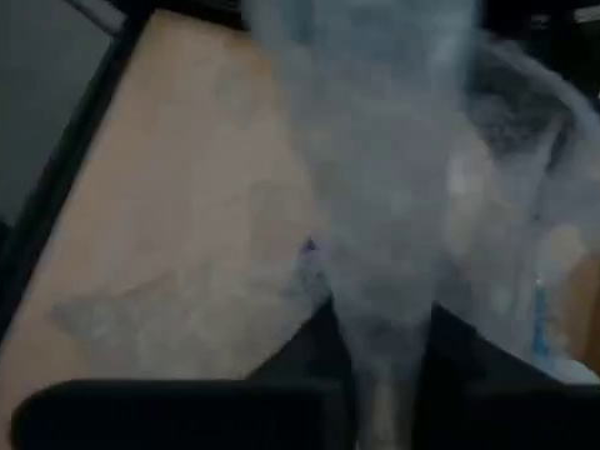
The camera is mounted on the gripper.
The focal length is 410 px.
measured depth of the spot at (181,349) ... 9 inches
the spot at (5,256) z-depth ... 10 inches
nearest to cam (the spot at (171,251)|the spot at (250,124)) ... The spot at (171,251)
